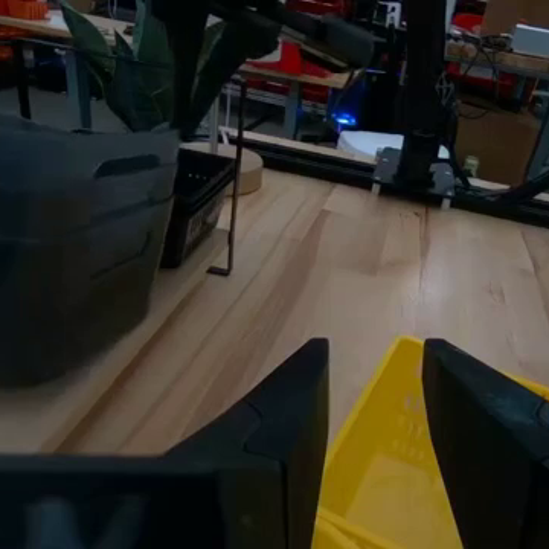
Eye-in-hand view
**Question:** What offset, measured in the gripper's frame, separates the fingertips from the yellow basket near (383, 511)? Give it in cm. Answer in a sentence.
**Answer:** Relative to the jaws and in their own frame, the yellow basket is 1.6 centimeters to the right, 17.0 centimeters down and 12.7 centimeters forward.

